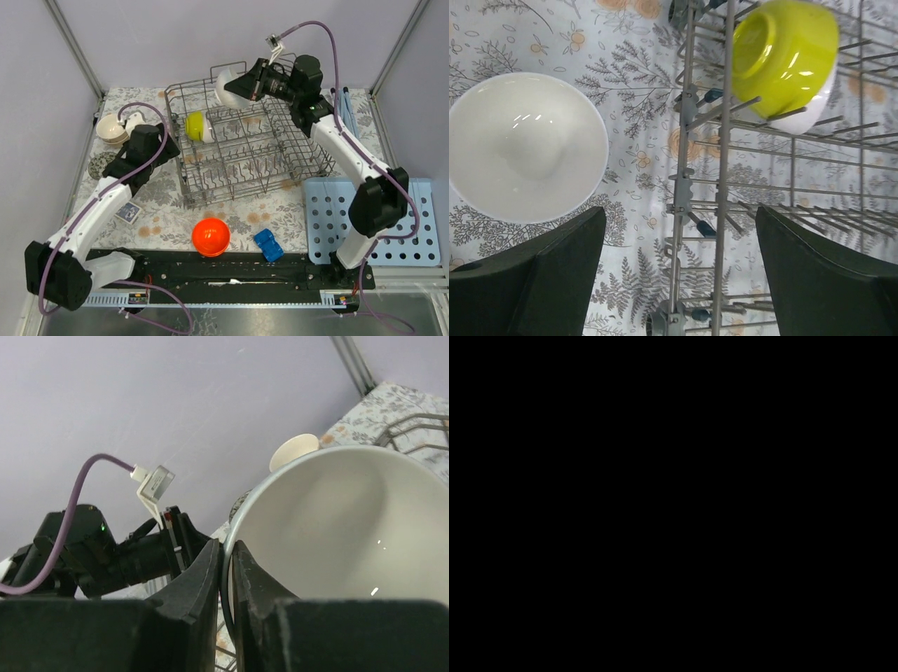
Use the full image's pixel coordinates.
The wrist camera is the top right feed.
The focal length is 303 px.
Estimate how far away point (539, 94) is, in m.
0.247
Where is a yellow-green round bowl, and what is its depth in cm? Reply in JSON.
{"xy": [784, 56], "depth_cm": 24.4}
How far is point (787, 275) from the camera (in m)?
0.106
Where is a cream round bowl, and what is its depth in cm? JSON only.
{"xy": [525, 147], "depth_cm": 26.6}
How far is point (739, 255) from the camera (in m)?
0.356
